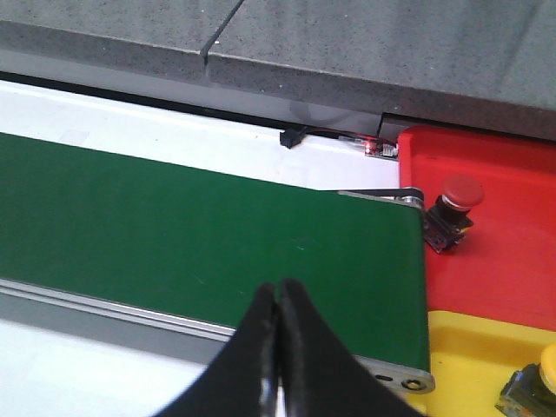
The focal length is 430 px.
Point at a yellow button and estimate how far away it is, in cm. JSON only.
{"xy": [549, 354], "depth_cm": 28.9}
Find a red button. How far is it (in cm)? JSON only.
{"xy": [464, 190], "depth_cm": 39.1}
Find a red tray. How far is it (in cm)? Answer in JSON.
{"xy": [499, 275], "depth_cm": 42.0}
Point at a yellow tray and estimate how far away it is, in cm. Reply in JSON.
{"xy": [478, 352], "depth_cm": 35.5}
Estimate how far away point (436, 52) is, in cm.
53.6
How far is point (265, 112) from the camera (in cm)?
56.4
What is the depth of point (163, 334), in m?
0.336
